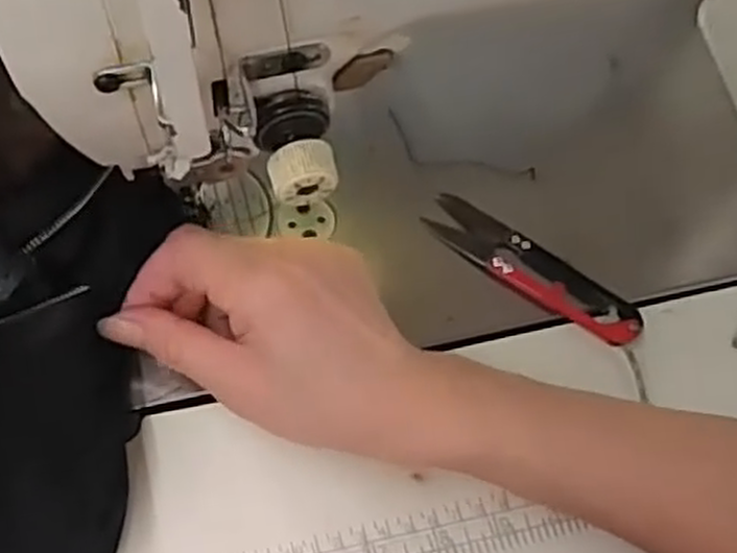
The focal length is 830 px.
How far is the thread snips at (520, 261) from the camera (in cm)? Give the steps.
Endpoints: (436, 203), (641, 331)
True span ~ 10.8 cm
Span in pixels = sqrt((641 - 436)**2 + (331 - 203)**2) = 242 px
Distance = focal length * true span / span in pixels = 830 * 10.8 / 242 = 37.0 cm
